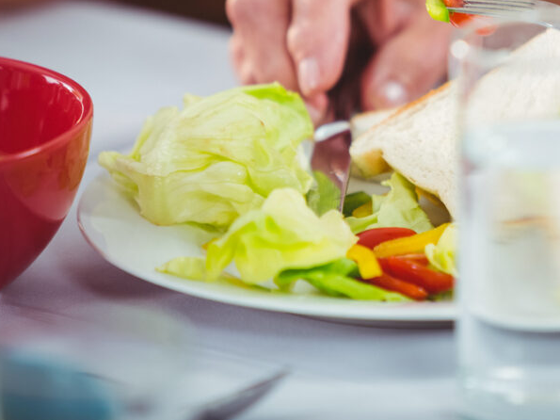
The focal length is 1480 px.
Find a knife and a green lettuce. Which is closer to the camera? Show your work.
Knife: pixel (332, 154), depth ≈ 61.9 cm
Green lettuce: pixel (216, 156), depth ≈ 55.9 cm
Compare the depths: 55.9 < 61.9
Closer: green lettuce
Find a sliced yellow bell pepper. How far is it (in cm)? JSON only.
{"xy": [408, 243], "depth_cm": 52.9}
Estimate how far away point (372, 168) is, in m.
0.601
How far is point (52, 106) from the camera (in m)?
0.540
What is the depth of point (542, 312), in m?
0.425
